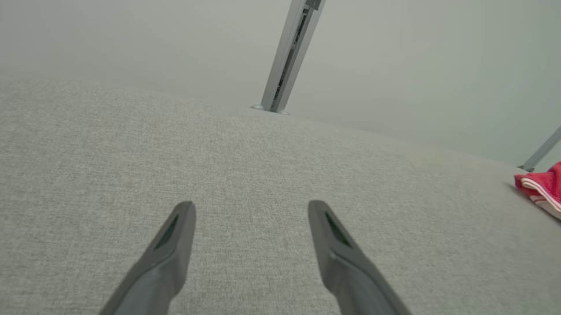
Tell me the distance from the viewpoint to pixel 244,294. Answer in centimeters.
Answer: Its depth is about 13.8 cm.
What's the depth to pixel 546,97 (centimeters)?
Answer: It's 91.9 cm away.
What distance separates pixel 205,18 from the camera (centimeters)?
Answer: It's roughly 59.6 cm from the lens.
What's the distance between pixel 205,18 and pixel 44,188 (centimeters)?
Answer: About 53.5 cm.
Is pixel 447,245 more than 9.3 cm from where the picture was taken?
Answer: Yes.
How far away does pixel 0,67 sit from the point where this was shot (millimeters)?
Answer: Estimated at 270 mm.
